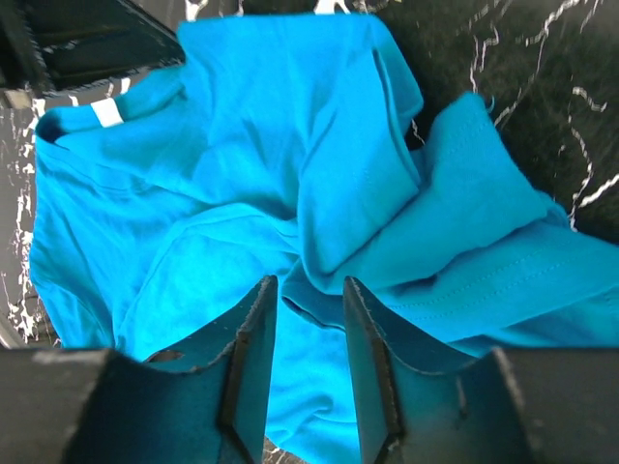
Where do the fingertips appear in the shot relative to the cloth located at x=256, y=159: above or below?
below
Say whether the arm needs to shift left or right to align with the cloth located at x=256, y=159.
left
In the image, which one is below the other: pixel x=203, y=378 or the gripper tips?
pixel x=203, y=378
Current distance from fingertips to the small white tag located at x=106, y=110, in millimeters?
234
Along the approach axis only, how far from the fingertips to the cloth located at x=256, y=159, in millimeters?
92
